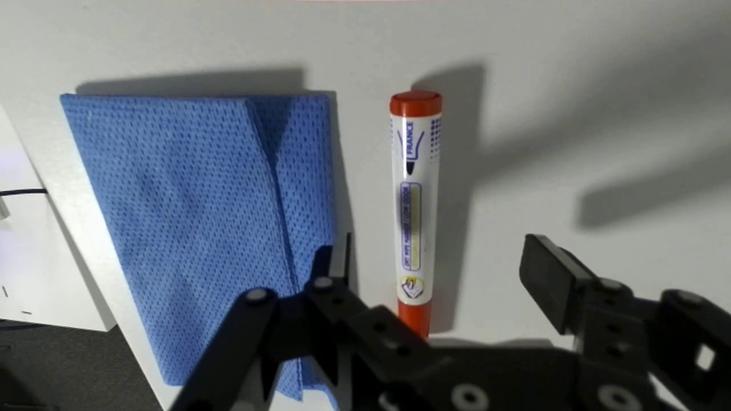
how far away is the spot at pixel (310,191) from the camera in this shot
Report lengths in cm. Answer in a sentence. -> In this image, the depth of the spot at pixel (310,191) is roughly 19.9 centimeters.
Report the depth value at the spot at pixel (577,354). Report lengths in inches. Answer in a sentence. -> The distance from the camera to the spot at pixel (577,354) is 3.8 inches.
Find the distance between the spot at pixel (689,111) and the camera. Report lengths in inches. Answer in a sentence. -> The spot at pixel (689,111) appears at a camera distance of 6.2 inches.
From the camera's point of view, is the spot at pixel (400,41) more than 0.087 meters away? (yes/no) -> Yes.
